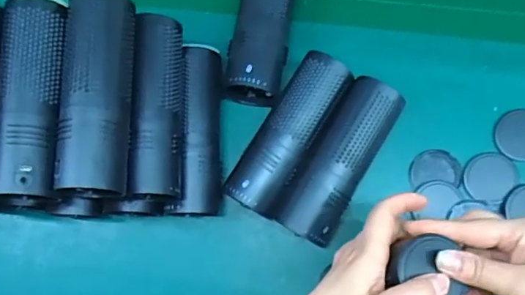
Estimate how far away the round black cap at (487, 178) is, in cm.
50.9
